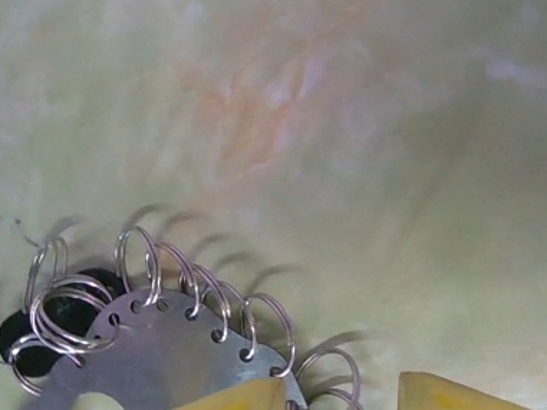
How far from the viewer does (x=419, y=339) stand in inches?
5.65

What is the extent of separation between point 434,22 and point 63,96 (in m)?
0.112

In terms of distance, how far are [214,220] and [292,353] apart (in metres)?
0.043

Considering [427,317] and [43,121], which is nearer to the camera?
[427,317]

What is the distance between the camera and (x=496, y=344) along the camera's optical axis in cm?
13.6

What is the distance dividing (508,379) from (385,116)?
0.073m

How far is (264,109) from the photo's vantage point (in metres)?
0.152

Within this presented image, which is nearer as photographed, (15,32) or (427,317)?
(427,317)

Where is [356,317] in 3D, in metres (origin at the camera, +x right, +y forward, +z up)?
(0.022, 0.149, -0.030)

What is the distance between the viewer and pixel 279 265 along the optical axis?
0.156 m

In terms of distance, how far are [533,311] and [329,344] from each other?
0.177 feet

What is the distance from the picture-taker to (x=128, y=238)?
0.173m

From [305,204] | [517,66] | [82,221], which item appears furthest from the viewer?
[82,221]

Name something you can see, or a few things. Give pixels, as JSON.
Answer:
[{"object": "keyring", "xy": [155, 349]}]

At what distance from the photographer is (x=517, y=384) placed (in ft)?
0.445

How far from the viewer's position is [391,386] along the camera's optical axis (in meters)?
0.148

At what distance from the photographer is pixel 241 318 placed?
16.2 centimetres

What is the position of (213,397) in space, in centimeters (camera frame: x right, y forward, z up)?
(-0.9, 8.5, -2.9)
